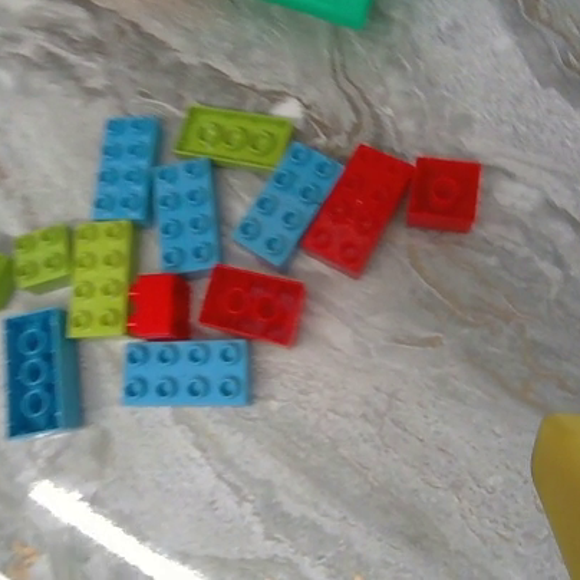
> If x were measured rightward from the left edge, which of the blue brick at pixel x=167, y=372 and the image centre would have the higher x, the object or the centre? Answer in JSON.
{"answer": "the centre"}
> After spinning the image a full circle, would the blue brick at pixel x=167, y=372 lie left or right of centre? Answer in JSON.
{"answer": "left"}
> If arms enter from the left and right edges of the photo and the nearer arm always does the grasp, should the left arm take the longer lime brick at pixel x=102, y=246? Answer in JSON.
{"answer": "yes"}
